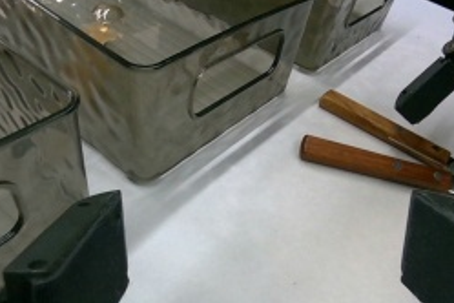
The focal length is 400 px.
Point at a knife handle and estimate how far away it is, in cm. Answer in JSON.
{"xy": [323, 152], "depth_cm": 25.2}
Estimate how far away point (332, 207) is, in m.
0.236
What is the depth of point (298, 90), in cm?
31.3
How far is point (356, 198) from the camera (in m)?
0.244
